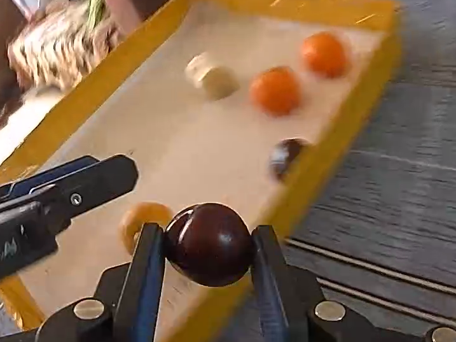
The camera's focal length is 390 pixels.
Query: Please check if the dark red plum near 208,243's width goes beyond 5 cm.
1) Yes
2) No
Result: 2
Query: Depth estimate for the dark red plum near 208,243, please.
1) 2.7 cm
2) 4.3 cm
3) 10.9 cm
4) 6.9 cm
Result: 3
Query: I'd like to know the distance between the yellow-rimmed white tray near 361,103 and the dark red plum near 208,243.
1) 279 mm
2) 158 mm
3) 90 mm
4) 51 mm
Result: 2
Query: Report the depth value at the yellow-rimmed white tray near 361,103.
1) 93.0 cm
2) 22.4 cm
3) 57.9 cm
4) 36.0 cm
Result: 2
